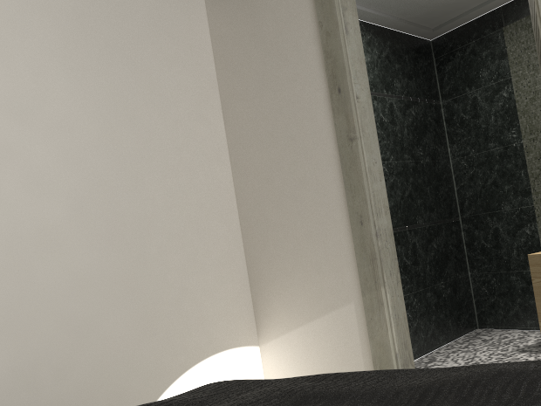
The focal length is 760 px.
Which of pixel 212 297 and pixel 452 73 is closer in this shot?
pixel 212 297

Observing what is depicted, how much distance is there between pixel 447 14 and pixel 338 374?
17.1 feet

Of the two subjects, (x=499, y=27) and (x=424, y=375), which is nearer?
(x=424, y=375)

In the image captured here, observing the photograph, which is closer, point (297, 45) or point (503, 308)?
point (297, 45)

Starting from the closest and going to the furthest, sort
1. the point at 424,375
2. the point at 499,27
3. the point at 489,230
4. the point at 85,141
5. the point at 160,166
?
the point at 424,375 → the point at 85,141 → the point at 160,166 → the point at 499,27 → the point at 489,230

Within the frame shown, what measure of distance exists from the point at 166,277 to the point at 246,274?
0.62 m

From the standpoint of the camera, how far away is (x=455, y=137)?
23.0 feet

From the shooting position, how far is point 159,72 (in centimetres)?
446

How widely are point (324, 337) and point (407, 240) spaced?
2172 mm

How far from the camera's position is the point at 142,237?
4190 mm

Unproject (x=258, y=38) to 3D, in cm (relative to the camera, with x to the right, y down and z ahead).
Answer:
(-6, -94, 449)

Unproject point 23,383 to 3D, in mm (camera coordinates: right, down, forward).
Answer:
(-1027, 773, 3589)

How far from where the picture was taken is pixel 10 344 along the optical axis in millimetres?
3573

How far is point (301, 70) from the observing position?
13.9ft

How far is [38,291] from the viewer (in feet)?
12.2

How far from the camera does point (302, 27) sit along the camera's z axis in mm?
4214

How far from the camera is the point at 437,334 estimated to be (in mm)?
6406

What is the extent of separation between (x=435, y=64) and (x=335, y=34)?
339 centimetres

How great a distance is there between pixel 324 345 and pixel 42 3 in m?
2.23

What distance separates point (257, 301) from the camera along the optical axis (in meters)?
4.69

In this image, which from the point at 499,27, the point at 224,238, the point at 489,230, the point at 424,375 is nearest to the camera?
the point at 424,375

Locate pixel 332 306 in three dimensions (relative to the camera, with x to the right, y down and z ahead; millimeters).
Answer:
(338, 570, 4218)

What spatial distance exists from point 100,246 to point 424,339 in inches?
125
